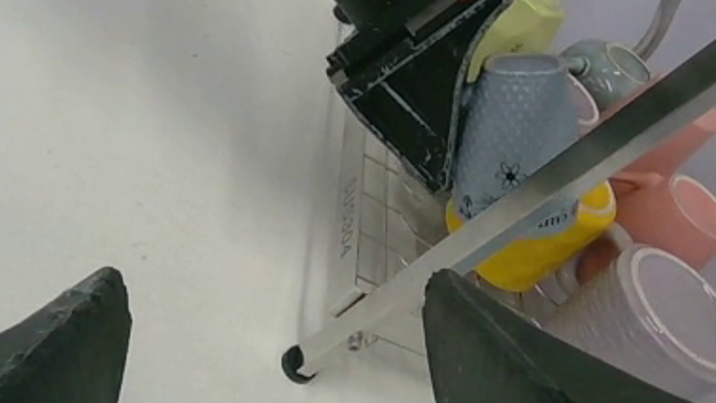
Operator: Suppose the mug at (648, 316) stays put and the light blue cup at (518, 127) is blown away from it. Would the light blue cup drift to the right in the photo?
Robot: no
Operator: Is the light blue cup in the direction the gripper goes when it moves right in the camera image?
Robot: yes
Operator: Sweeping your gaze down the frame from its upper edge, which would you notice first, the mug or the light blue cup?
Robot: the light blue cup
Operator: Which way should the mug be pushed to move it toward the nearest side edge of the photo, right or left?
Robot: right
